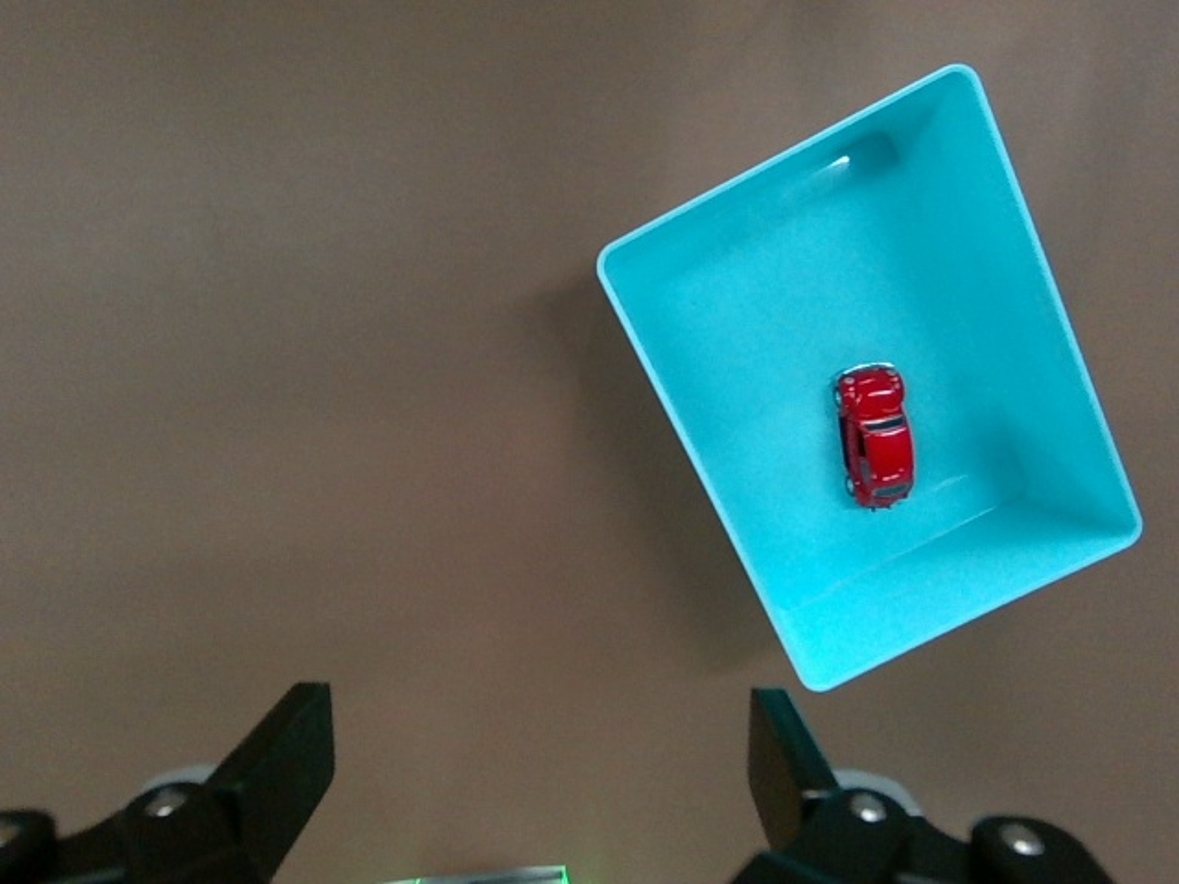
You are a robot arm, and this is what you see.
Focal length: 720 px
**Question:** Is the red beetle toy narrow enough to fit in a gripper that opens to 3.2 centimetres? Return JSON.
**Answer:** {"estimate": false}

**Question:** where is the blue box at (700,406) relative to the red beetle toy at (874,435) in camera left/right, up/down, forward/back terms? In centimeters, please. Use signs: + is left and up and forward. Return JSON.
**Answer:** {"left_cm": 11.9, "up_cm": 2.2, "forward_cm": 2.7}

